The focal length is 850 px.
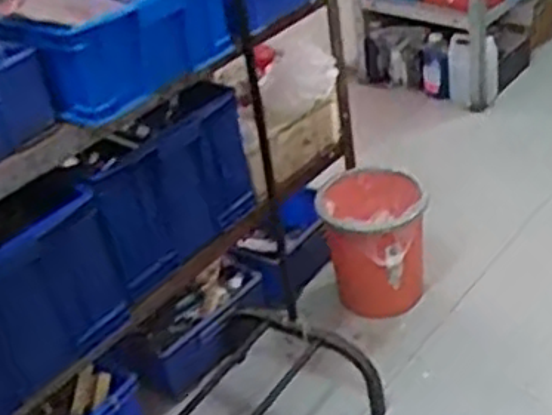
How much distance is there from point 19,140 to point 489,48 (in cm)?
164.3

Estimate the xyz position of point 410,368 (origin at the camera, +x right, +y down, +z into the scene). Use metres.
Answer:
(0.275, 0.330, 1.722)

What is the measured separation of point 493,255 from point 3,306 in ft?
3.583

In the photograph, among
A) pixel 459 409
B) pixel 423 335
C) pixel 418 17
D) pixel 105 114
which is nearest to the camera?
pixel 105 114

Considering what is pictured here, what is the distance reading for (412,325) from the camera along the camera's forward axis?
1847 millimetres

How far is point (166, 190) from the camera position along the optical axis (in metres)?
1.553

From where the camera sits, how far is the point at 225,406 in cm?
164.8

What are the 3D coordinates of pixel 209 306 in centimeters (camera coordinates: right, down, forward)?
(-13.3, 20.1, 176.9)

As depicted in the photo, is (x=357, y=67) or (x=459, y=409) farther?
(x=357, y=67)

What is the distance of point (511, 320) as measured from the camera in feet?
5.781

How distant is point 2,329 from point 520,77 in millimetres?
1824

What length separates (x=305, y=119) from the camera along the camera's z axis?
1815 mm

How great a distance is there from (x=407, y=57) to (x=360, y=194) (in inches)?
40.54

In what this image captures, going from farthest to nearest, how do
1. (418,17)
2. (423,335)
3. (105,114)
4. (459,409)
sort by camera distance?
(418,17) > (423,335) > (459,409) > (105,114)

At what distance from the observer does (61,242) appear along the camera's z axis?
1.397 meters

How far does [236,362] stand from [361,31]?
147.0 cm

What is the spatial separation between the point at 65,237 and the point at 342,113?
75.7cm

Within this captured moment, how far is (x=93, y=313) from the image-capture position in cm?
157.2

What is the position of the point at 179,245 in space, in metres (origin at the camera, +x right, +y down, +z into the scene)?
(-0.177, 0.070, 1.624)

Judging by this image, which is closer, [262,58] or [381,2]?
[262,58]

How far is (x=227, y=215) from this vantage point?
1693 millimetres

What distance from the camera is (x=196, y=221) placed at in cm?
163.2

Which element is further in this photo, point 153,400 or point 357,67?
point 357,67
